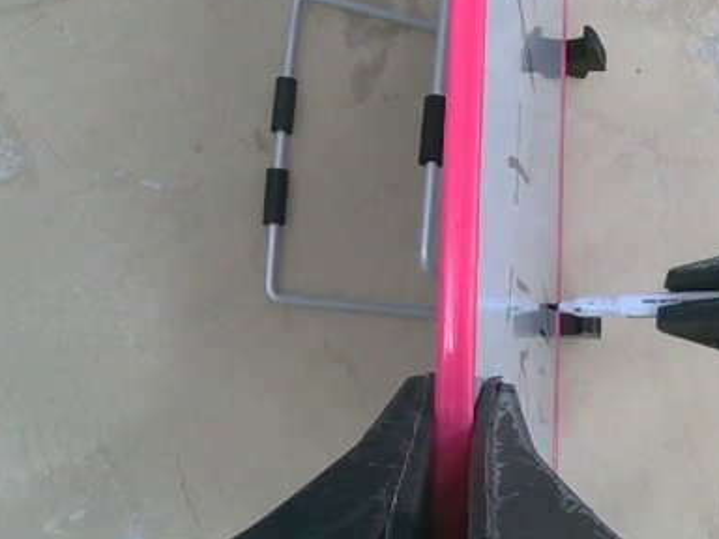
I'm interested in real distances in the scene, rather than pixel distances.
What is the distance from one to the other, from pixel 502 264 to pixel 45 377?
0.841ft

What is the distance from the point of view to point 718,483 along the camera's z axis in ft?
1.474

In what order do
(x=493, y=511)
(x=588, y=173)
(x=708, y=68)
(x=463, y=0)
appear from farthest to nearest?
1. (x=708, y=68)
2. (x=588, y=173)
3. (x=463, y=0)
4. (x=493, y=511)

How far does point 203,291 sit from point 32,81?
0.113 metres

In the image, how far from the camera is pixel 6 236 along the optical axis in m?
0.358

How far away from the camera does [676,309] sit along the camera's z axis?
0.280 m

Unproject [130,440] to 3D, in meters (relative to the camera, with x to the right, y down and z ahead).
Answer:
(-0.095, 0.073, 0.362)

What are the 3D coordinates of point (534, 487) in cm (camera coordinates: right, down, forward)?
(2.0, 2.5, 9.1)

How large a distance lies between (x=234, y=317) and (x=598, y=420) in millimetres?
203

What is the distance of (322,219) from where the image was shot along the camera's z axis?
1.302 feet

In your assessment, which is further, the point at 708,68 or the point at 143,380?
the point at 708,68

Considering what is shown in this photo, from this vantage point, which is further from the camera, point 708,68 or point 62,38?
point 708,68

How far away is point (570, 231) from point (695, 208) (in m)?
0.094

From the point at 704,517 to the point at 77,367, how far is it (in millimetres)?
344

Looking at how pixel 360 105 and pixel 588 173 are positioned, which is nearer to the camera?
pixel 360 105

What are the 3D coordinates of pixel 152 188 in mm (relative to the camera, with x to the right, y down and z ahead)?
(-89, -36, 376)

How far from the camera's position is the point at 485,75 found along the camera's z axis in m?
0.129

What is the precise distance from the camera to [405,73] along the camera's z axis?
0.419 metres

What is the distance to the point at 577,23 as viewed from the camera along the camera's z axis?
0.455m

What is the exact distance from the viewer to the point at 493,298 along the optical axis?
0.144 m

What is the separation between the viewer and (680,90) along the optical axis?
1.549 feet

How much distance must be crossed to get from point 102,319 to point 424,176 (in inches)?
6.47

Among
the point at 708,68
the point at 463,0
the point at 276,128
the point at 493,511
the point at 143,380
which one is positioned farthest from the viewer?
the point at 708,68
